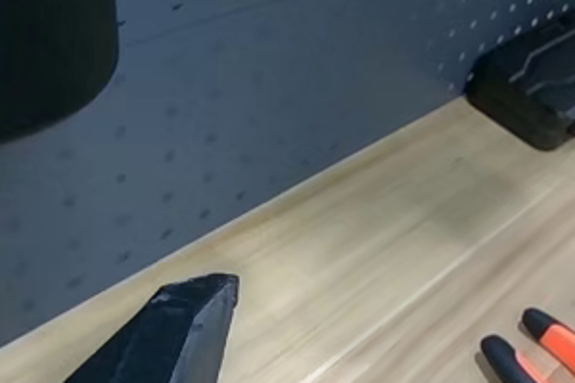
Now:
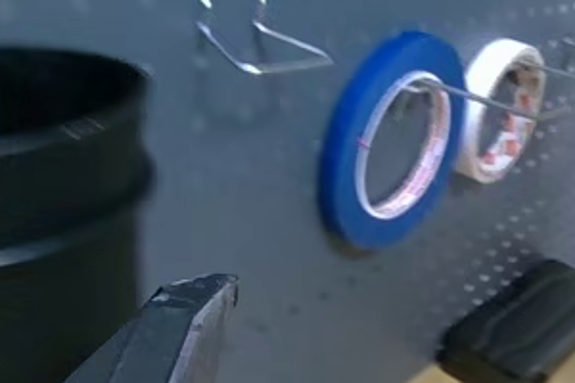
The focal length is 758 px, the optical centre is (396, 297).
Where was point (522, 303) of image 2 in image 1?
[567, 40]
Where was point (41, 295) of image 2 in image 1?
out of view
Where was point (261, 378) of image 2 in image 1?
[269, 48]
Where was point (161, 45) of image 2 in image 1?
out of view
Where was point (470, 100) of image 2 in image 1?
out of view
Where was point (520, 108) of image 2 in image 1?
out of view
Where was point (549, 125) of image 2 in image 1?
out of view
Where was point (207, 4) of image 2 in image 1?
out of view
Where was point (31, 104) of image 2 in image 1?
out of view
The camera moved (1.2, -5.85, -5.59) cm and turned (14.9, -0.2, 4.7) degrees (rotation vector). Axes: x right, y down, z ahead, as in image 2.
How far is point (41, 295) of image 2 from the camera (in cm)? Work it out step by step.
Same point in image 1: out of view, so can't triangulate
Depth by eye: about 13.4 cm
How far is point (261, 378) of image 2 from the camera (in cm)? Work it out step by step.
Same point in image 1: (269, 48)
Lens distortion: small
Corrected for the turn = (269, 48) rotated by (-14.9, 0.2, -4.7) degrees = (266, 264)
Shift in y = 264 - 378 = -114 px
Pixels from centre = 264 - 297 = -33 px
Depth = (focal length * move down - pixels from centre * move ahead) / shift = (758 * (-5.85) - (-33) * (-5.59)) / (-114) = (-4434.3 - 184.47) / (-114) = -4618.77 / (-114) = 40.5 cm
